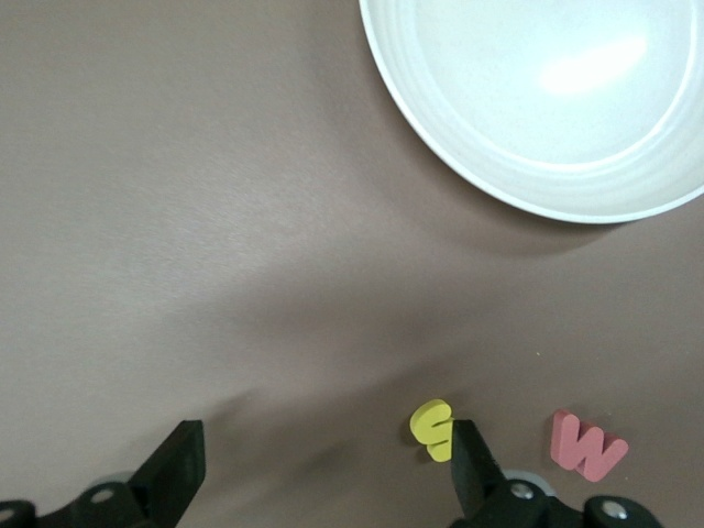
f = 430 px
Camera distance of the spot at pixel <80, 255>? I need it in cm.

The camera is 18 cm from the spot at pixel <80, 255>.

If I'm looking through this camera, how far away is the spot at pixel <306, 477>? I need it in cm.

19 cm from the camera.

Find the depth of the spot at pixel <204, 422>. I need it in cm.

Roughly 18 cm.

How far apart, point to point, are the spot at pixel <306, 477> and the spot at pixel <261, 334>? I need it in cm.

Around 7 cm, point to point.

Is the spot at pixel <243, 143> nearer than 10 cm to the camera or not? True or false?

false

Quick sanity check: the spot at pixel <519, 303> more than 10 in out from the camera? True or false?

false

